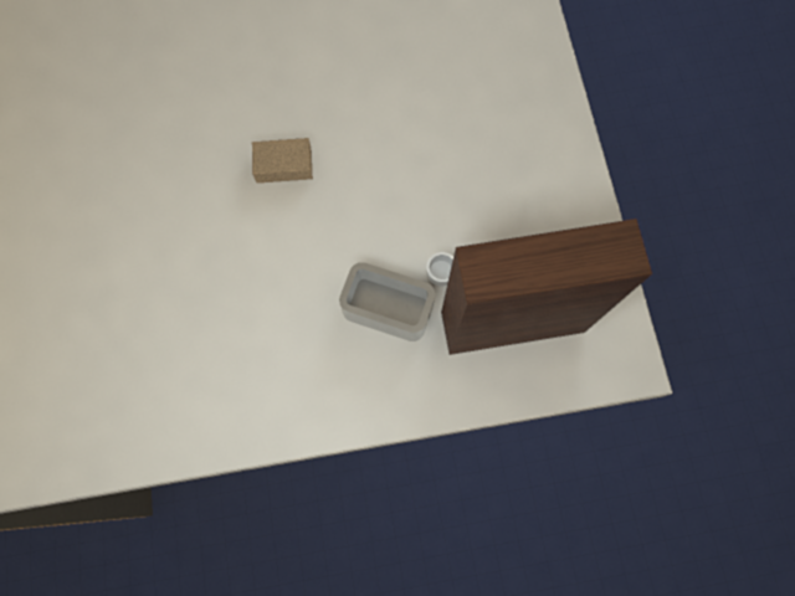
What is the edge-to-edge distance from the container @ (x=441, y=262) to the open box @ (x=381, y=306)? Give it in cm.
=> 1.6
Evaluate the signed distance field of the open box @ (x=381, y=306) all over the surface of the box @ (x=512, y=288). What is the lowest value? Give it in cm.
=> 1.2
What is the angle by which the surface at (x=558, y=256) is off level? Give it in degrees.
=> 0
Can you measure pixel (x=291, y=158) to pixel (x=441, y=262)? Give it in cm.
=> 24.5
